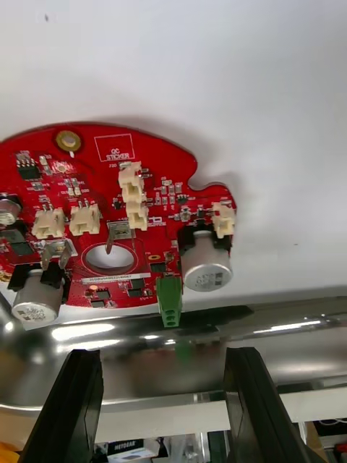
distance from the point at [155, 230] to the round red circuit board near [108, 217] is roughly 0.6 inches
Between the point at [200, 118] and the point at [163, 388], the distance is 4.6 inches.
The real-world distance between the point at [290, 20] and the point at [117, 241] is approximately 3.2 inches.
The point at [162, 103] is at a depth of 3.3 inches.
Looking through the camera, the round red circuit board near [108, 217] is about 3.6 inches away.
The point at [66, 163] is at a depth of 3.0 inches.
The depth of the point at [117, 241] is 3.9 inches.
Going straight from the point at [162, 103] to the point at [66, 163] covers 1.3 inches.
